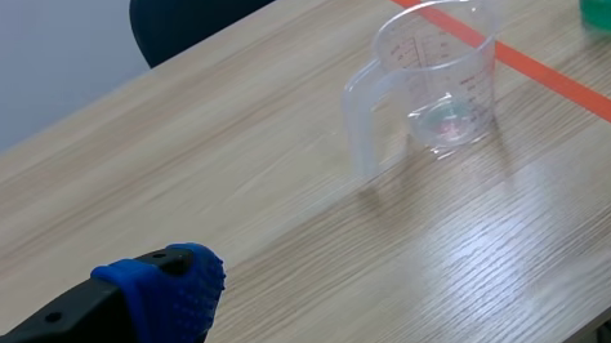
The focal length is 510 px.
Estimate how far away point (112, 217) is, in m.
0.47
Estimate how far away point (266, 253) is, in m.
0.40
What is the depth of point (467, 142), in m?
0.41
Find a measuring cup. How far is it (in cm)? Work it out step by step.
Position in the image: (437, 75)
Edges: (343, 110), (493, 55)
Span in pixels = sqrt((493 - 343)^2 + (110 - 55)^2) = 160 px
Real span: about 11.4 cm
Distance = focal length * real span / span in pixels = 510 * 11.4 / 160 = 36.3 cm
